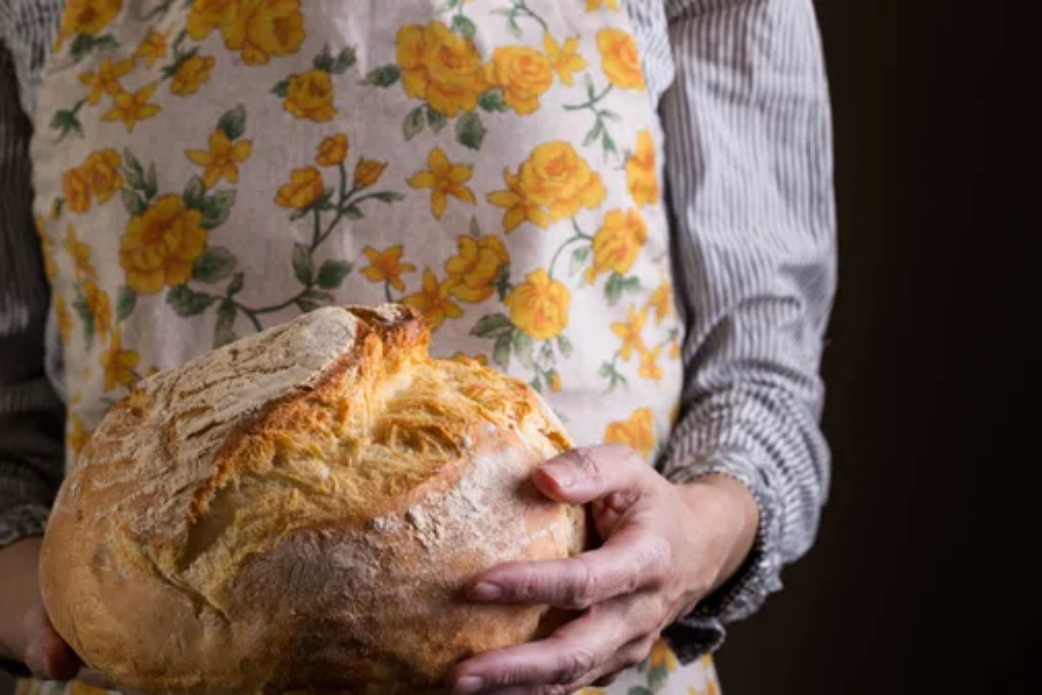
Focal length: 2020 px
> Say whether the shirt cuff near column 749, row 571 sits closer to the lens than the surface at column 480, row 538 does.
nope
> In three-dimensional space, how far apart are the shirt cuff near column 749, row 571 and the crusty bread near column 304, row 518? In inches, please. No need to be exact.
13 inches
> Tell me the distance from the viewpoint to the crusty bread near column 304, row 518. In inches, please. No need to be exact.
31 inches
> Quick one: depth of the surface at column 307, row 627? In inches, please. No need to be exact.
30 inches
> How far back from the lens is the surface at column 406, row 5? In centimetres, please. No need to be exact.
99 centimetres
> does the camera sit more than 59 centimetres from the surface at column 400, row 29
yep
